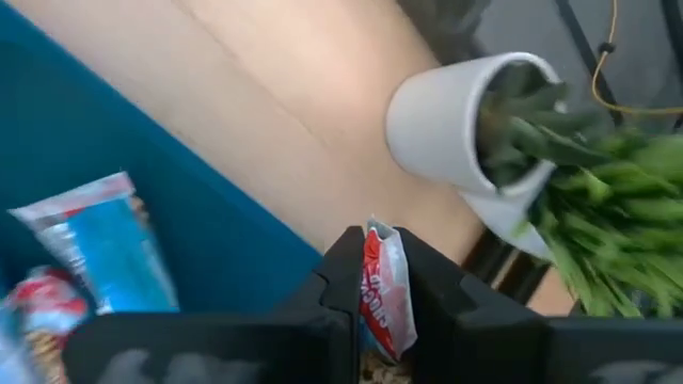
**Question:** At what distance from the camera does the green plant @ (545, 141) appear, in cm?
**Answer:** 18.0 centimetres.

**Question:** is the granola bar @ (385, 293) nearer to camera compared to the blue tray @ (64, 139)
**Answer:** Yep.

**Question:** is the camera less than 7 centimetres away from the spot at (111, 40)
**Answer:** Nope.

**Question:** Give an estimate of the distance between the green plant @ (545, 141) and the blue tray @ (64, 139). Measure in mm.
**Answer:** 237 millimetres.

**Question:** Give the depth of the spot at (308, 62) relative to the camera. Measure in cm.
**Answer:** 20.6 centimetres.

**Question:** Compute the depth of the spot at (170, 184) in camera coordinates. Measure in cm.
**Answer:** 18.0 centimetres.

